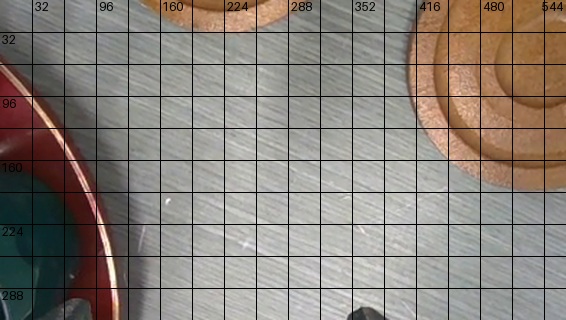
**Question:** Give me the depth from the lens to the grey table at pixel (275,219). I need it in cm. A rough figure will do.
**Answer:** 30 cm

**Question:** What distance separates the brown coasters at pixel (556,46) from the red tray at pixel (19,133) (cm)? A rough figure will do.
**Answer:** 24 cm

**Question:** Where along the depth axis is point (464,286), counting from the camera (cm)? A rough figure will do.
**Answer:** 30 cm

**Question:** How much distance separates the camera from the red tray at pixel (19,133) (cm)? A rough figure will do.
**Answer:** 30 cm

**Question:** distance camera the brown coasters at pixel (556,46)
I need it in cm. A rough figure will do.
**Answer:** 27 cm

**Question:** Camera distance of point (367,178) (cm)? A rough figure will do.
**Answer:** 29 cm

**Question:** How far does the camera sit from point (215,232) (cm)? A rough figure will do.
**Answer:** 31 cm

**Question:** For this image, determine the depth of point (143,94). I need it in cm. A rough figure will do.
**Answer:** 29 cm

